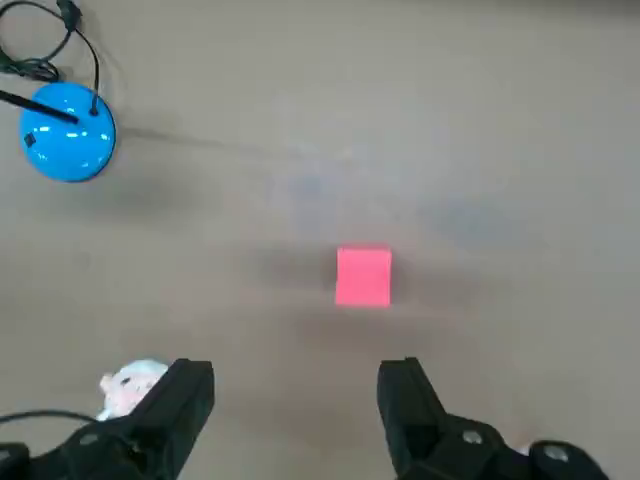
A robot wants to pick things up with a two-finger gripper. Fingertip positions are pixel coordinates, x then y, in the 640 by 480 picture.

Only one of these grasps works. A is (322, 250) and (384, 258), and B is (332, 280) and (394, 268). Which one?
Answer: B

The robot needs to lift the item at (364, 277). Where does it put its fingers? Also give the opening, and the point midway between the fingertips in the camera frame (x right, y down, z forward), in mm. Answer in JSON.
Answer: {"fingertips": [[328, 279], [398, 268]], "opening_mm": 82, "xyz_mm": [47, 35, 451]}

